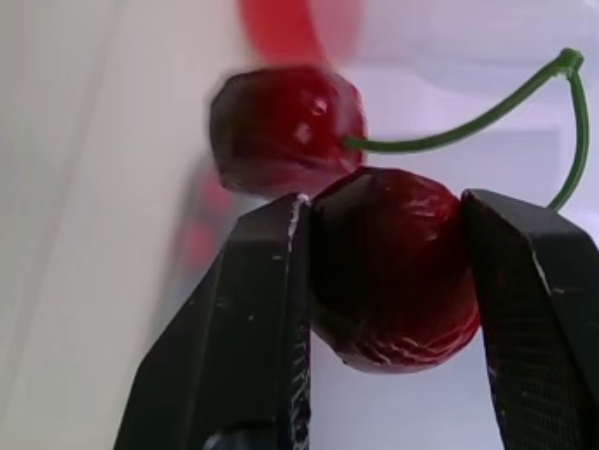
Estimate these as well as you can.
distance camera to the spot at (570, 271):
7.0cm
depth at the spot at (575, 340):
6.2cm
the spot at (379, 236) depth:
9.2cm
depth reading for the spot at (266, 222):
8.9cm
the spot at (329, 248) range from camera:
9.5cm
d(the spot at (570, 271), the spot at (475, 246)):
2.4cm
nearer to lens (the spot at (243, 23) / the spot at (475, 246)):
The spot at (475, 246)
